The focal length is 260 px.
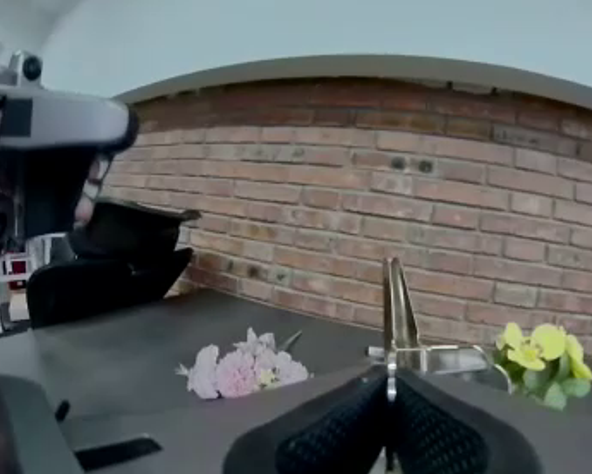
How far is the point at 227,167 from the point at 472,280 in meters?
0.815

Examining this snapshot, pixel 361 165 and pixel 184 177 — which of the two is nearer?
pixel 361 165

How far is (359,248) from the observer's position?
0.664 m

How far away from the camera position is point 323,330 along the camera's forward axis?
2.075 feet

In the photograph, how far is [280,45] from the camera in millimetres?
635

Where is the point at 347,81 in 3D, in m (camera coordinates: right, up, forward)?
(0.123, 0.451, 0.682)

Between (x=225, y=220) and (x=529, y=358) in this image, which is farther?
(x=225, y=220)

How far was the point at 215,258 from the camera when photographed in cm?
90.1

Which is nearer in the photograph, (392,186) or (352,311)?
(392,186)

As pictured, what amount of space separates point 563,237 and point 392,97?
23.37 inches

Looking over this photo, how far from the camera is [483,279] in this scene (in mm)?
510

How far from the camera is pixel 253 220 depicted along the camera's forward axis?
825 millimetres

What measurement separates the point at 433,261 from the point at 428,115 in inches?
15.22

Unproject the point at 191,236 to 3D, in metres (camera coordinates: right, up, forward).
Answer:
(-0.373, 0.003, 0.957)

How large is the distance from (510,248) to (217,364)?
653mm

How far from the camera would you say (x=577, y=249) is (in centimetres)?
38.5

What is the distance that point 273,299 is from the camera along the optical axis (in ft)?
2.600
